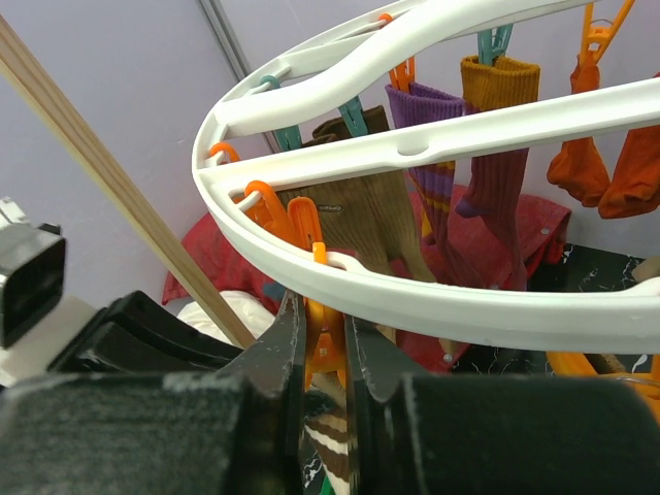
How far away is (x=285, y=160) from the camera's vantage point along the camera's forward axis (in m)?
0.162

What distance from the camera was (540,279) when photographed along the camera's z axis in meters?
0.619

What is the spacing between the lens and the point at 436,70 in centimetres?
57.9

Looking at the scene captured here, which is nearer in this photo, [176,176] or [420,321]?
[420,321]

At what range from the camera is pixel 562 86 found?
19.90 inches

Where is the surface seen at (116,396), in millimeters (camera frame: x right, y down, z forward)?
(-18, 12, 33)

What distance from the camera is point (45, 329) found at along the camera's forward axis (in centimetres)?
19.3

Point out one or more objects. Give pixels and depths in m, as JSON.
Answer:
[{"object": "orange clip", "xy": [322, 345], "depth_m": 0.132}]

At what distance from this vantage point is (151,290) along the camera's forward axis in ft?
2.780

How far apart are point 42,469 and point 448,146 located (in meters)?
0.140

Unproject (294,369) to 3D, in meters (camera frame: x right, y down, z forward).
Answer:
(-0.009, 0.025, 0.086)

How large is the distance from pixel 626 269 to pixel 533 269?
5.44 inches

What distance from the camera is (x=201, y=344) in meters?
0.224

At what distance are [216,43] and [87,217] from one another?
16.63 inches

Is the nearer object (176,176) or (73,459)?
(73,459)

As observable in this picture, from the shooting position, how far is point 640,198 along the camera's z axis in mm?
333

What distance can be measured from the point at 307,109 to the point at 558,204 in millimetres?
538

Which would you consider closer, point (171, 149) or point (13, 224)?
point (13, 224)
